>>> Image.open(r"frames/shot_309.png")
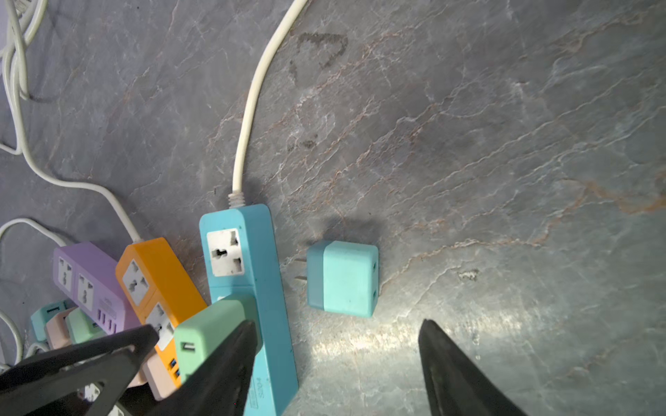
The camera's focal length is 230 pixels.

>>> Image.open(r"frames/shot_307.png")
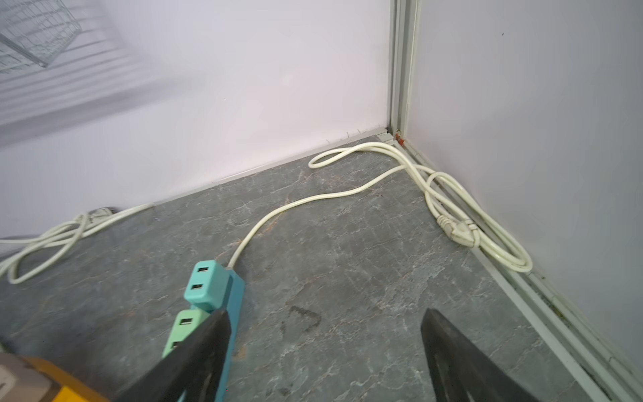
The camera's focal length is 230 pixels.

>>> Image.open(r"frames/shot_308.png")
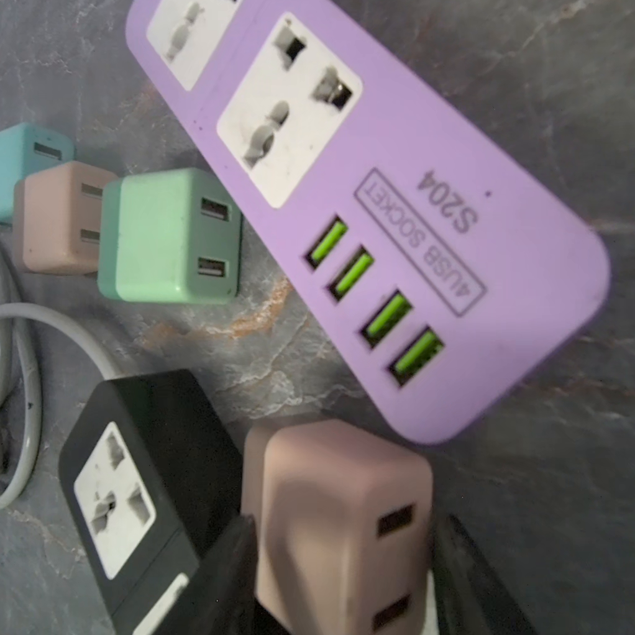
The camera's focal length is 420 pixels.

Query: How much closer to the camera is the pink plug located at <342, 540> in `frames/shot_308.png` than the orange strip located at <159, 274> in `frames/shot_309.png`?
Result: 14.7 centimetres
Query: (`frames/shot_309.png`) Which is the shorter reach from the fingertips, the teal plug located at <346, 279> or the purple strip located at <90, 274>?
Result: the teal plug
